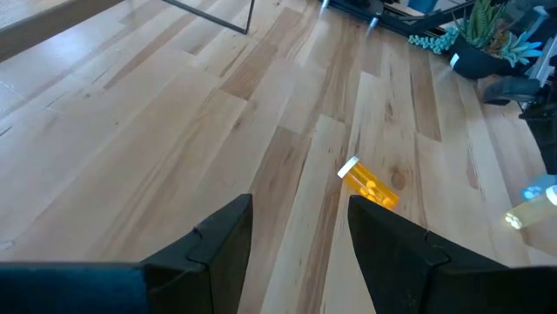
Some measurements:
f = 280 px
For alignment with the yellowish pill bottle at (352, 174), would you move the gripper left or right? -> Easy: right.
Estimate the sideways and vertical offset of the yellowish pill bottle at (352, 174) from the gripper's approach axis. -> It's 6.6 cm to the right and 6.1 cm down in the gripper's frame.
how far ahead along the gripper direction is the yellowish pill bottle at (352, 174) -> Something like 18.0 cm.
